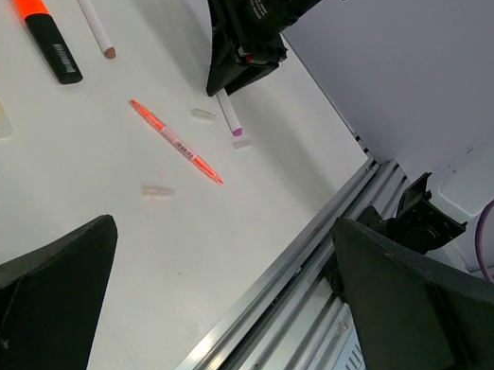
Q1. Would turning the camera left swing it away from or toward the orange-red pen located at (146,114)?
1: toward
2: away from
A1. 1

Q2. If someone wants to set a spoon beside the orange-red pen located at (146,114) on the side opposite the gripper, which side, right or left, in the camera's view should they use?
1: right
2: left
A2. 2

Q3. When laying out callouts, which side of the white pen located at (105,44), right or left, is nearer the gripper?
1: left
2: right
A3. 2

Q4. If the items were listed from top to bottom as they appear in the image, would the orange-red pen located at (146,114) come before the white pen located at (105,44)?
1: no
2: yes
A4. 1

